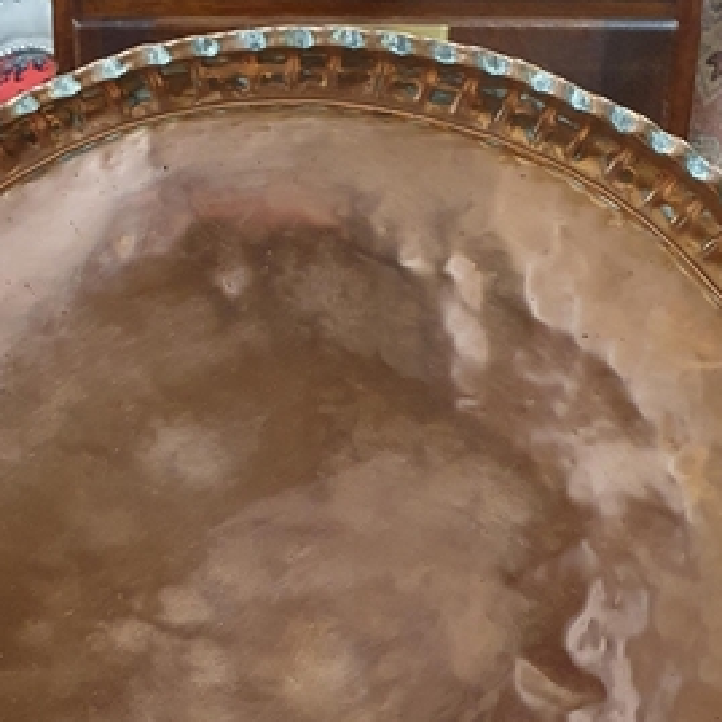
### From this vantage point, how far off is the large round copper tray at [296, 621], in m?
Close to 1.259m.

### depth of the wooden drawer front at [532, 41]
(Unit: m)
Around 1.376m.

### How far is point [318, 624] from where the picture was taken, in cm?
Depth: 125.9cm.

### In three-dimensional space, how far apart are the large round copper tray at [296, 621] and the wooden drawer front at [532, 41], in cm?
approx 45.8cm

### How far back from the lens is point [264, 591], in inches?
49.4in.

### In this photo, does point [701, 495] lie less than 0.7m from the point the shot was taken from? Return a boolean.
false

